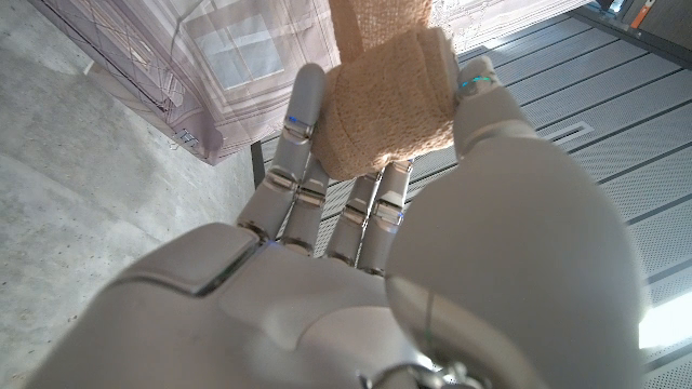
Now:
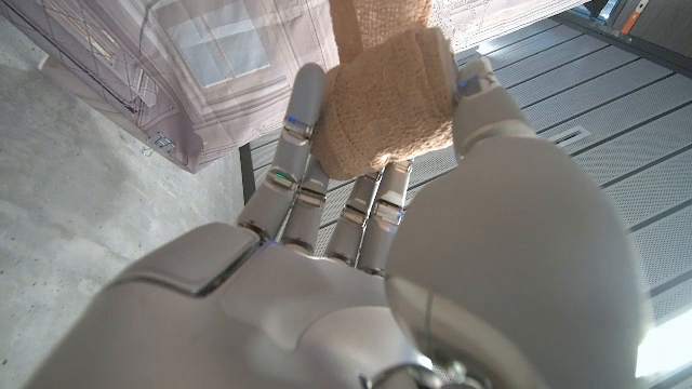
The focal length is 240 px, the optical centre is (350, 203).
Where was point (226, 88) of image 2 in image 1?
[245, 89]
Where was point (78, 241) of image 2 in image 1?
[121, 223]
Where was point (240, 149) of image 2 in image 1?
[252, 145]
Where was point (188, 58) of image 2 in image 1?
[212, 64]
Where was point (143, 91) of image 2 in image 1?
[172, 92]
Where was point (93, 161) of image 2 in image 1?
[128, 154]
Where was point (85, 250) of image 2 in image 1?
[127, 231]
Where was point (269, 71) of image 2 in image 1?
[283, 75]
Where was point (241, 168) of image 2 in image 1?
[252, 161]
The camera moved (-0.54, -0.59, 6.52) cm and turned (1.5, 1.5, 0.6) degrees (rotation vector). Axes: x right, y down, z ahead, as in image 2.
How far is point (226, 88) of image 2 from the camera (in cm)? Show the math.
In image 1: (245, 89)
Lens distortion: small, but non-square pixels can throw off triangulation
Depth ~ 55.0 cm
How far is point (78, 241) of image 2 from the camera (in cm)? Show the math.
In image 1: (121, 223)
Lens distortion: small
With the camera's turn undone = (121, 223) rotated by (-1.5, -1.5, -0.6) degrees = (108, 232)
Disparity in x = 108 - 78 = 30 px
Pixels from centre = 108 - 350 = -242 px
Depth = (focal length * move right - pixels from centre * move ahead) / disparity = (240 * (-0.54) - (-242) * 6.52) / 30 = (-129.6 - (-1577.84)) / 30 = 1448.24 / 30 = 48.3 cm
